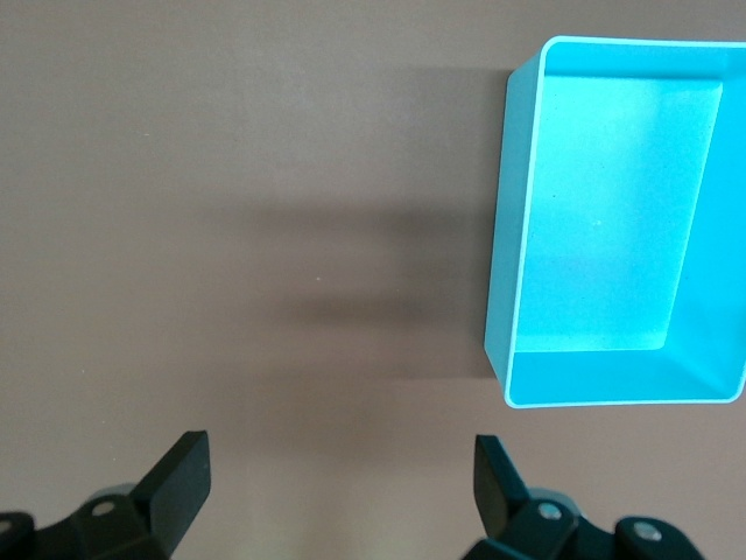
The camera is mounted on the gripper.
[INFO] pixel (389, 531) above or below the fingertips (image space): below
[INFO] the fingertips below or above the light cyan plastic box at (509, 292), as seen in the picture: below
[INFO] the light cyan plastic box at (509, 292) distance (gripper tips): 29.7 cm
